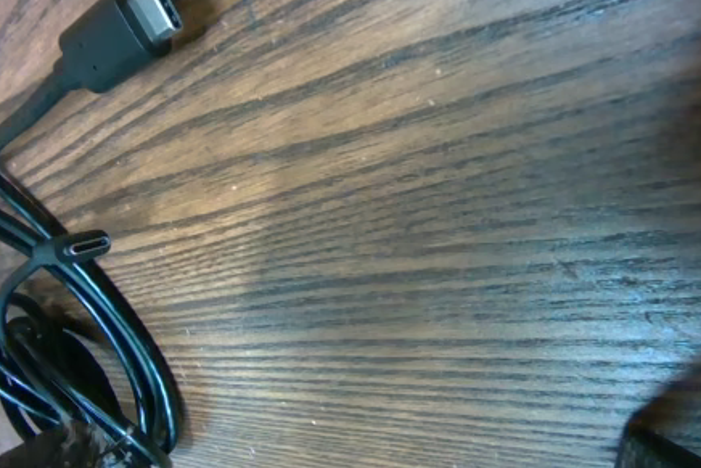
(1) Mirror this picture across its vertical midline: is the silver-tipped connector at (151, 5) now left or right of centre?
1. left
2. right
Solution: 2. right
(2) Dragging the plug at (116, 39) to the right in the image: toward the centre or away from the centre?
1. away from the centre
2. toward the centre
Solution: 2. toward the centre
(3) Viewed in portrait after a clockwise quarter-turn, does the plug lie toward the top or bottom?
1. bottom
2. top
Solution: 2. top
